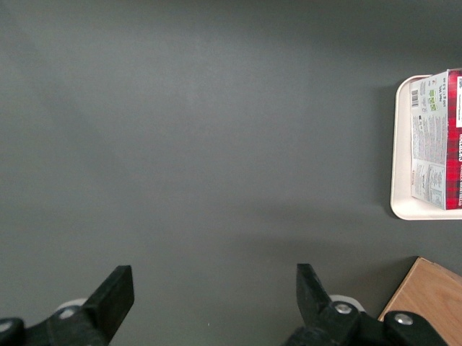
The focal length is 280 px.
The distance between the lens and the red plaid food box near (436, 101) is 436 mm.
